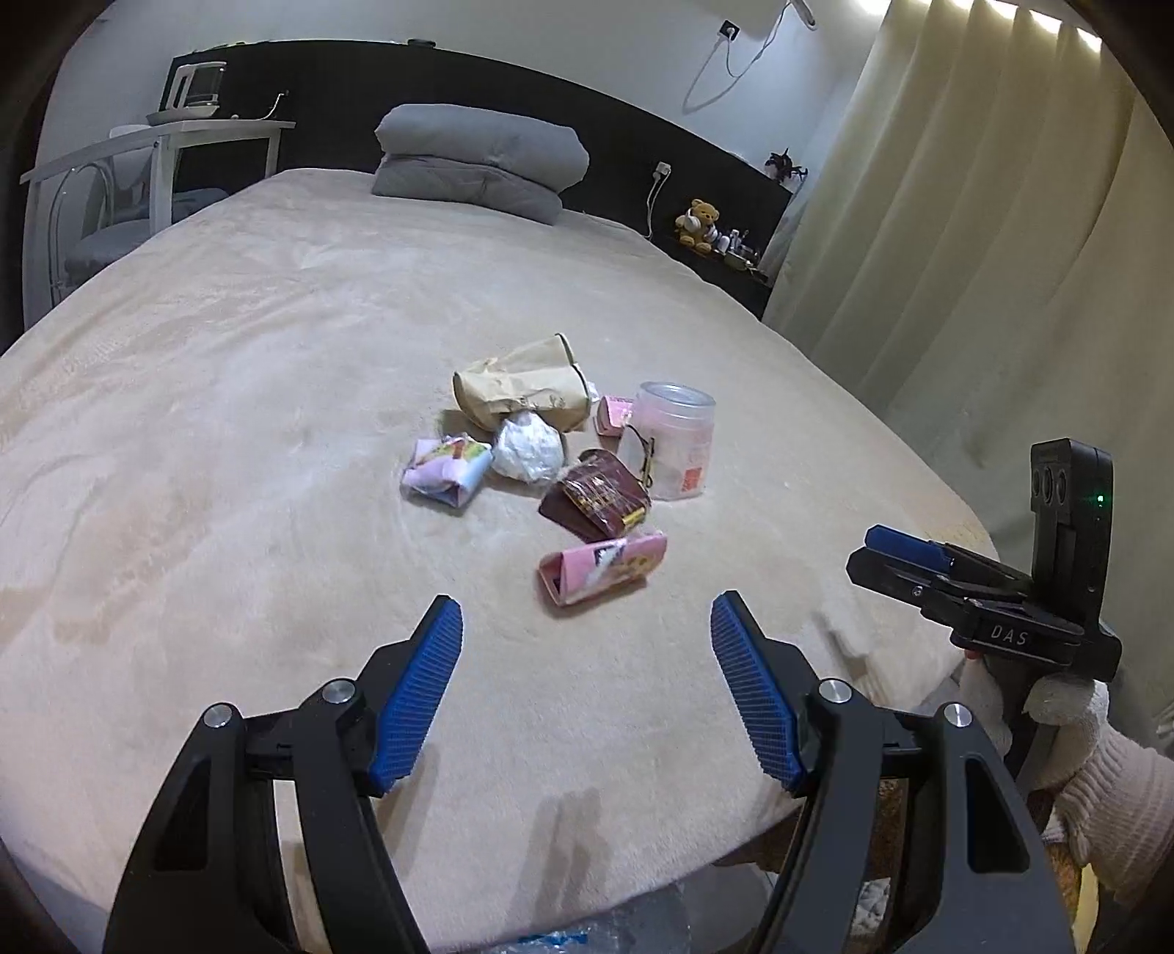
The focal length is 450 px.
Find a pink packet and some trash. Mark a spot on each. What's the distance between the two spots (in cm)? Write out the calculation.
Pink packet: at (572, 574), depth ≈ 21.5 cm
Trash: at (527, 452), depth ≈ 28.3 cm
Difference in the image plane ≈ 7.1 cm
Depth difference = 28.3 − 21.5 = 6.8 cm
Total distance = √(difference in the image plane² + depth difference²) = √(7.1² + 6.8²) = 9.8 cm
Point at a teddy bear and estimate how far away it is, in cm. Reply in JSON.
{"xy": [695, 227], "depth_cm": 182.0}
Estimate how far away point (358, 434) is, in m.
0.269
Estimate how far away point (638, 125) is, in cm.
148.4
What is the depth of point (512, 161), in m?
1.116
